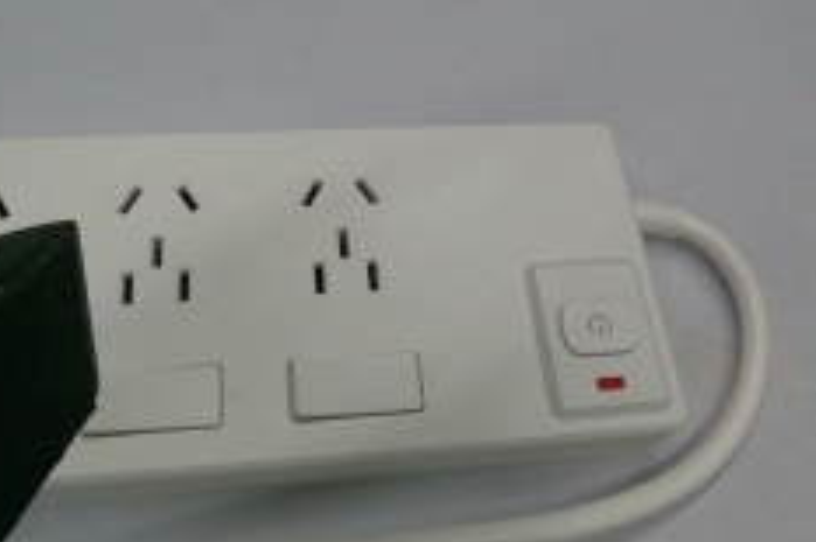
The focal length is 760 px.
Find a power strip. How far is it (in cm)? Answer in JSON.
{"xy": [376, 302], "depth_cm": 17.9}
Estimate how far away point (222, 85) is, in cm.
23.3
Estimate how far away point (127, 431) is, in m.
0.159
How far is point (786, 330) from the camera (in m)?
0.213
